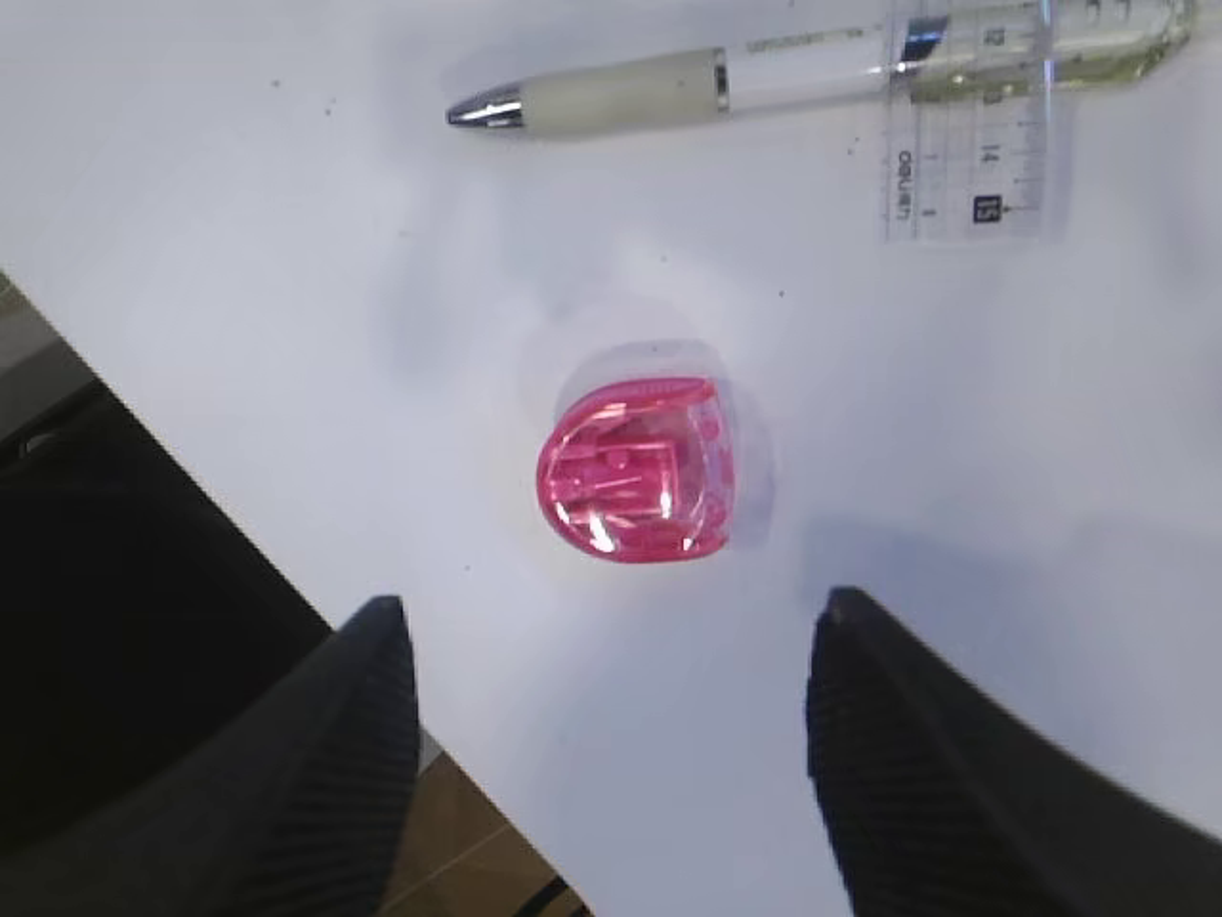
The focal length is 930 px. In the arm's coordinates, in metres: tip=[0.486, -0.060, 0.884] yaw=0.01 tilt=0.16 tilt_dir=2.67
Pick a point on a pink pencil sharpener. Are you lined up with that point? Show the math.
Pink pencil sharpener: pixel (634, 470)
Spot straight below the gripper: (649, 425)
Gap right in the picture ≈ -0.003 m
Gap up in the picture ≈ -0.010 m
Picture right, in the arm's axes = (cos(yaw), sin(yaw)) = (cos(0.01), sin(0.01)) = (1.000, 0.010)
Picture up, in the arm's axes = (-sin(yaw), cos(yaw)) = (-0.010, 1.000)
Move = gap right * picture right + gap up * picture up = -0.003 * (1.000, 0.010) + (-0.010) * (-0.010, 1.000) = (-0.003, -0.010) m
Target = tip + move = (0.486, -0.060) + (-0.003, -0.010) = (0.483, -0.070) m
Length of the move = sqrt((-0.003)^2 + (-0.010)^2) = 0.010 m
Lined up (within 0.02 m)? 0.010 < 0.02, so yes
